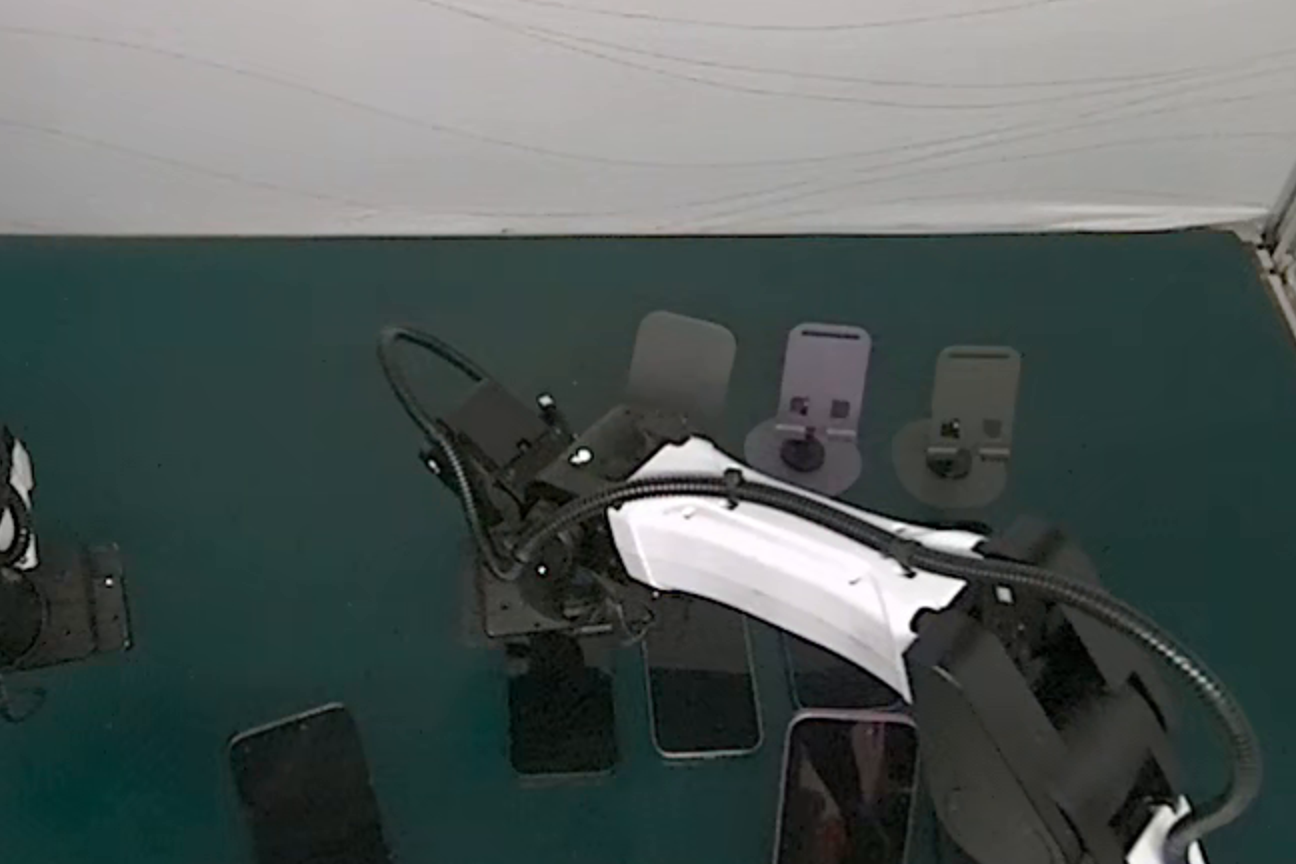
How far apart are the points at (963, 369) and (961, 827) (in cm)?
48.0
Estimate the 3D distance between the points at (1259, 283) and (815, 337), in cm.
46.4
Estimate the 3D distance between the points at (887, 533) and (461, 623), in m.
0.353
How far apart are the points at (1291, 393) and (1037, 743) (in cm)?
72.6
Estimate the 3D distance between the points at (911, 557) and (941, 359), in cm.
44.8
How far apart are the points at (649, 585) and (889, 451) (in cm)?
44.0
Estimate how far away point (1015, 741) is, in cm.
56.8
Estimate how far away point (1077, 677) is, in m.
0.618
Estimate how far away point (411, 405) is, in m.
0.806
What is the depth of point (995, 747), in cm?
56.2
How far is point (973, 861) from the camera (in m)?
0.617
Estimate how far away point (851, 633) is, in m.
0.623
